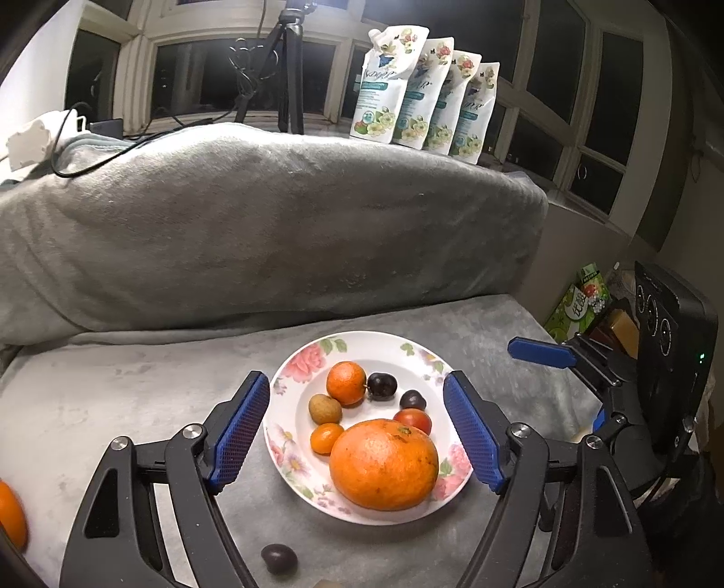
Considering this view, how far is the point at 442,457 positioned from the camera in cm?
19.5

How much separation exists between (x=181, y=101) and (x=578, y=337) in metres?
1.16

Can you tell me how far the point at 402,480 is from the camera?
0.437ft

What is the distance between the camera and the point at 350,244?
0.894 feet

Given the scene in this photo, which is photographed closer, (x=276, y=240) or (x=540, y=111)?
(x=276, y=240)

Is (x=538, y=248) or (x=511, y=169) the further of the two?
(x=511, y=169)

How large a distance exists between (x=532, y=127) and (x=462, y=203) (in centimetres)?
145.9

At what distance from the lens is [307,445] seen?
0.627 feet

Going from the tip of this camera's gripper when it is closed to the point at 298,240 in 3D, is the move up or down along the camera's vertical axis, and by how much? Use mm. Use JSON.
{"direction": "up", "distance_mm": 89}

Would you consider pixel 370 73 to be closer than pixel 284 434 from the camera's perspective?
No

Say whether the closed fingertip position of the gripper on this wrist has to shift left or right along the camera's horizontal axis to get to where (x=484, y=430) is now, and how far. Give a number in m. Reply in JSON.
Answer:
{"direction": "right", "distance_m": 0.041}

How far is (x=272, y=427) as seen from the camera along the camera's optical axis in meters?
0.18

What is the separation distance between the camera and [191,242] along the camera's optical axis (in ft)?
0.66

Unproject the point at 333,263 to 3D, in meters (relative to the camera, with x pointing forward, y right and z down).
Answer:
(0.279, -0.023, -0.038)

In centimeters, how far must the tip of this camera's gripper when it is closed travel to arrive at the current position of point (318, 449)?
9.9

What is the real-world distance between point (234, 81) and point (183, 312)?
0.91 meters

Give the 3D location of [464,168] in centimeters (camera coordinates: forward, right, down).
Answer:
(27.9, 12.4, -15.2)

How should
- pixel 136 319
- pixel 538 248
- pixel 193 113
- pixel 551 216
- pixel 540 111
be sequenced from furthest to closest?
1. pixel 540 111
2. pixel 193 113
3. pixel 538 248
4. pixel 551 216
5. pixel 136 319

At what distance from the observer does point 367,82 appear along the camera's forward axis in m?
0.36

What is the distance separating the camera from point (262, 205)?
0.21 meters

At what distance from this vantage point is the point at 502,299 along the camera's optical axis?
42.5 centimetres

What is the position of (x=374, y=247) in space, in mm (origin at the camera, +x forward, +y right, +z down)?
(289, 19, -56)

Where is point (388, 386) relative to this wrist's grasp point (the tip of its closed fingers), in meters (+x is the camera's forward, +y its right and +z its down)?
(0.106, 0.029, 0.041)

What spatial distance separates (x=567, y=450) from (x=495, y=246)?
35.9 cm

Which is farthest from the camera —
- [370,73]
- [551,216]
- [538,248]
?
[538,248]

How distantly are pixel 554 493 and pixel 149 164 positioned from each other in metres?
0.33

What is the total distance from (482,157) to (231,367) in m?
1.38
